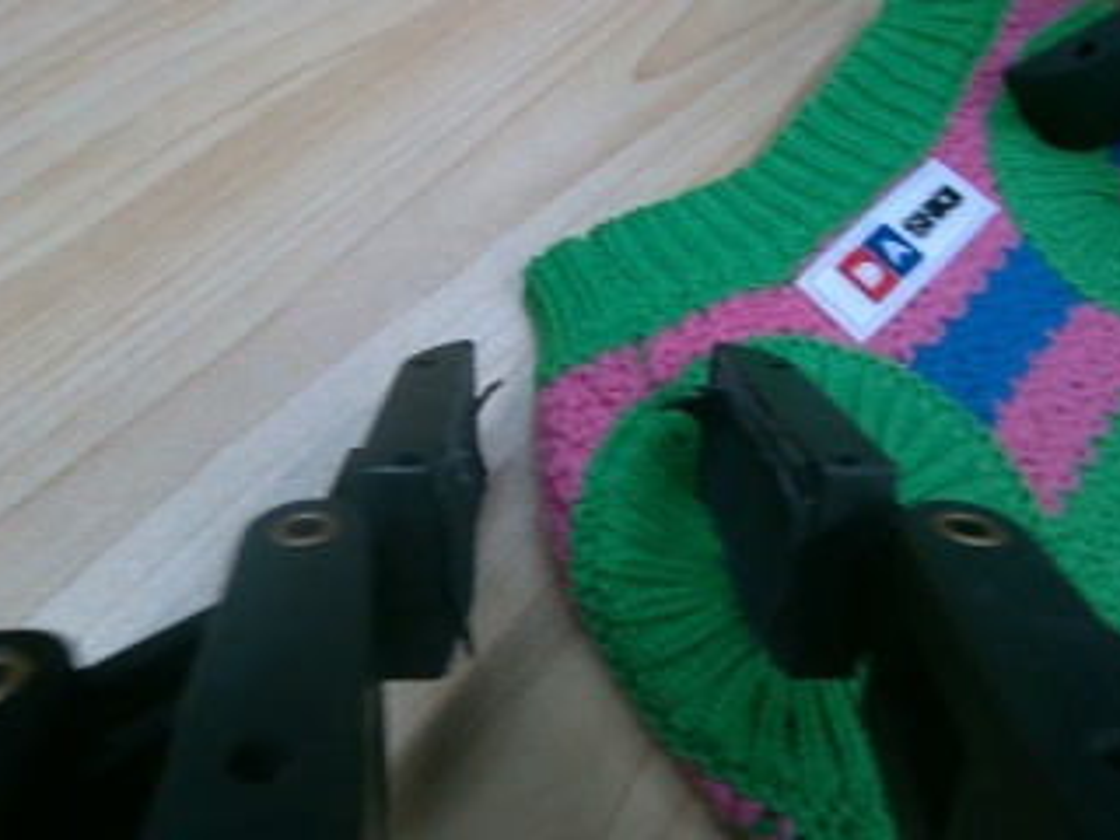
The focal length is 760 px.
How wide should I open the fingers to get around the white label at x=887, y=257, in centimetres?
Maybe 1.4 centimetres.
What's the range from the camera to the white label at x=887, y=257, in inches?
Roughly 4.8 inches from the viewpoint.
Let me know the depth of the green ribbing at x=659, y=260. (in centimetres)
Estimated at 12.0 centimetres.
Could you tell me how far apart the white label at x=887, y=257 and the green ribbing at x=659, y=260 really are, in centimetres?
Around 3.7 centimetres.
